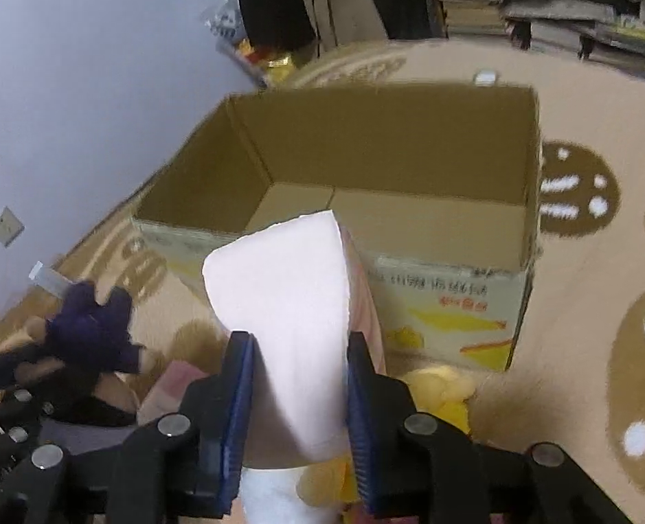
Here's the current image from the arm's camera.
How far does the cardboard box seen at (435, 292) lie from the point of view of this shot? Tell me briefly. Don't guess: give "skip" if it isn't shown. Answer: Around 19.4 cm.
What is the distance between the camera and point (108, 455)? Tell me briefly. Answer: That's 7.1 cm.
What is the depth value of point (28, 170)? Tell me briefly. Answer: Roughly 95.3 cm.
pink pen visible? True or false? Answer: false
